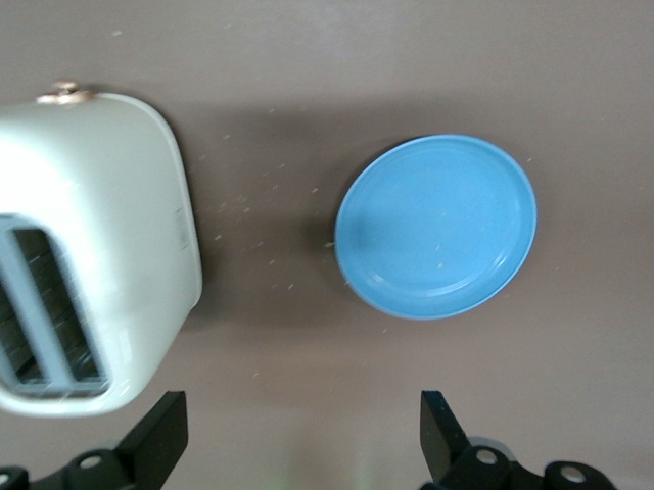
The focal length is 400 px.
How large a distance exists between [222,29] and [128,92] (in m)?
0.103

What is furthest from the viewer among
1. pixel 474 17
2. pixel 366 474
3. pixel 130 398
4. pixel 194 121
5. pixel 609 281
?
pixel 366 474

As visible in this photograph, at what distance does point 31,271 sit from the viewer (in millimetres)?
256

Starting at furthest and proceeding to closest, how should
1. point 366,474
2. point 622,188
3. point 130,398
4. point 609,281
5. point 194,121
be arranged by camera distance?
point 366,474
point 609,281
point 622,188
point 194,121
point 130,398

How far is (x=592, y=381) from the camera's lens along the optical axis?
51.8cm

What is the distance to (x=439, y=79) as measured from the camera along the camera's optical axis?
0.352m

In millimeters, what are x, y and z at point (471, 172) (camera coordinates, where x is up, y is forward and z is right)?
(75, 382, 137)

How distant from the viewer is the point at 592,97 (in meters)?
0.361

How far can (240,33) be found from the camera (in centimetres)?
33.5

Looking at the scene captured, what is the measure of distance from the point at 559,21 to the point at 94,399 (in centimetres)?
48.5

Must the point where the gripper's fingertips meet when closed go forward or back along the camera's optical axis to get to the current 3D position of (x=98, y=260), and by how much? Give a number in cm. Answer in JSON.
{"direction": "forward", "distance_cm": 8.5}

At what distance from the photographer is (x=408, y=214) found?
0.403 m

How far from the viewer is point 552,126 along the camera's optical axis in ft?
1.221

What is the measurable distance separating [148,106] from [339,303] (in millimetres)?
278

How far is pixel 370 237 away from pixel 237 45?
0.709 feet

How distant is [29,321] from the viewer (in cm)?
26.8

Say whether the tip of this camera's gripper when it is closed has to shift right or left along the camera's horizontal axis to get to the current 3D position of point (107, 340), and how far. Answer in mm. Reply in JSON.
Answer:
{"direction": "left", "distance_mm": 144}

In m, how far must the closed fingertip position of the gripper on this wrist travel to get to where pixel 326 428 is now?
0.429

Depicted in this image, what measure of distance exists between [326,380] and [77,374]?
293 mm

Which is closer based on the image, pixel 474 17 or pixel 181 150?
pixel 474 17

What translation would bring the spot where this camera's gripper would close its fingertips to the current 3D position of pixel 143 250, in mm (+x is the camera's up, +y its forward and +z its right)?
(61, 129, -128)

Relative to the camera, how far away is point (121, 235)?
0.264 meters

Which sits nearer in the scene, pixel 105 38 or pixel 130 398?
pixel 130 398

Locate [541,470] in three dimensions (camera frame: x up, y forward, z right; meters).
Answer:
(-0.336, 0.596, 0.320)

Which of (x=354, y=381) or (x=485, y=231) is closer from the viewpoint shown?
(x=485, y=231)

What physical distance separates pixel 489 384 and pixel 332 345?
0.218 meters

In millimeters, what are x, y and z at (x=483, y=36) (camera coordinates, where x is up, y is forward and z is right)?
(184, 338, 132)
